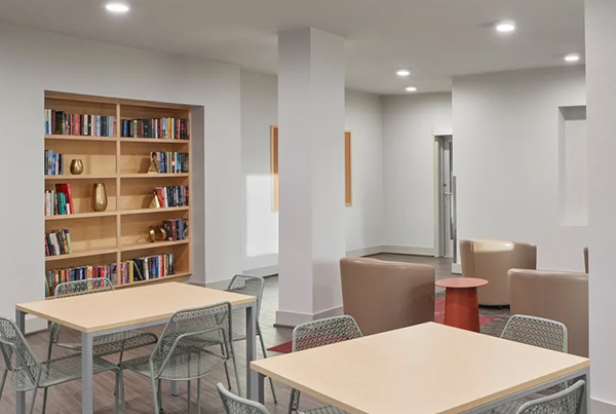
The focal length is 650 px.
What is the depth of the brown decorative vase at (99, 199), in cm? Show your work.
Opposite edges: (101, 182), (99, 211)
True size ~ 32.4 cm
Apparent size = sqrt((101 - 99)**2 + (211 - 182)**2) = 29 px
Distance = focal length * true size / apparent size = 650 * 32.4 / 29 = 726.2 cm
